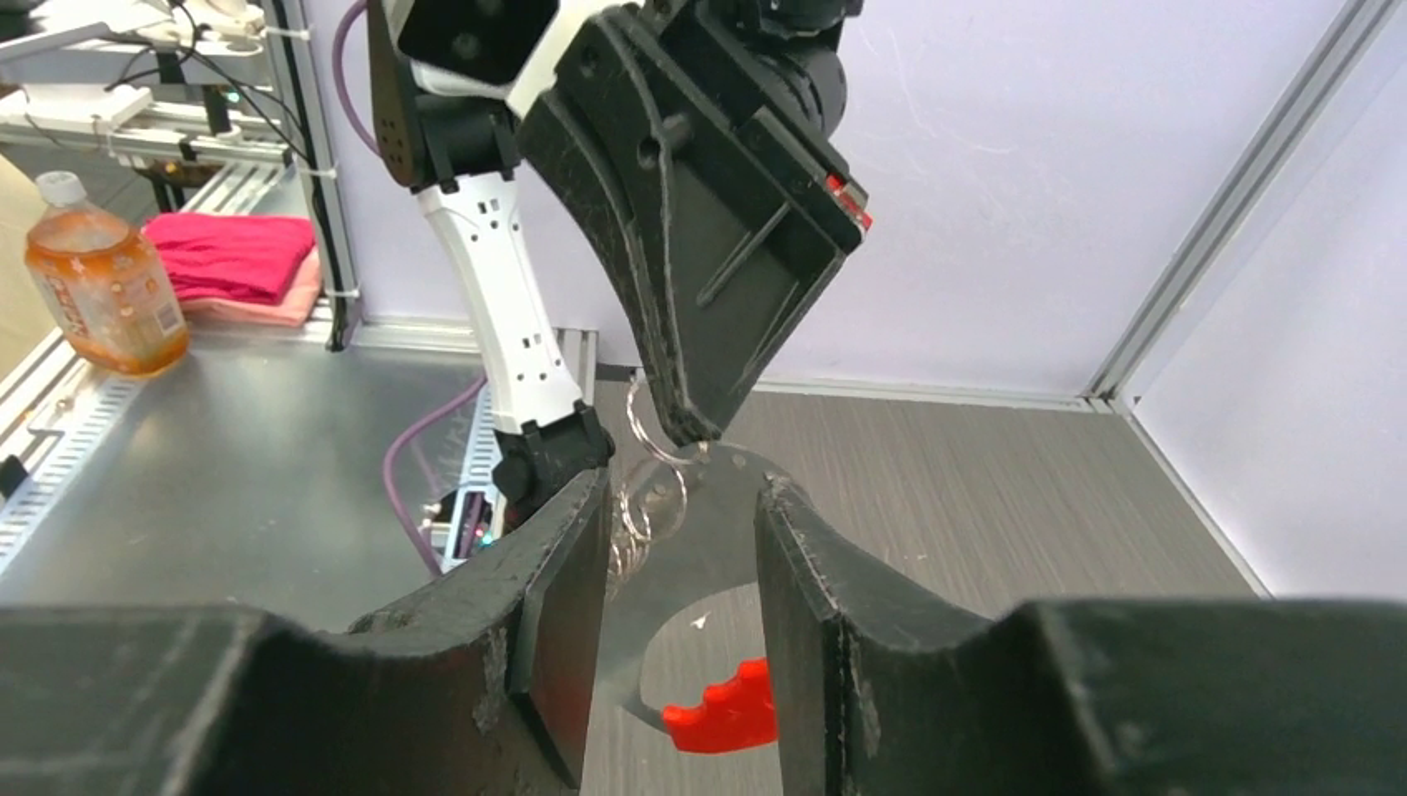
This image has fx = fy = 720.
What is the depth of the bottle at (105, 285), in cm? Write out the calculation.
Physical span ≈ 20.4 cm
Edge pixels: (49, 173), (150, 375)
Span in the image = √((150 − 49)² + (375 − 173)²) = 226 px
Depth = focal length × physical span ÷ span in the image = 720 × 20.4 ÷ 226 = 65.0 cm
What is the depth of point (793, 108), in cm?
21.9
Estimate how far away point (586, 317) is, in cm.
89.7
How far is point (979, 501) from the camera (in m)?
0.791
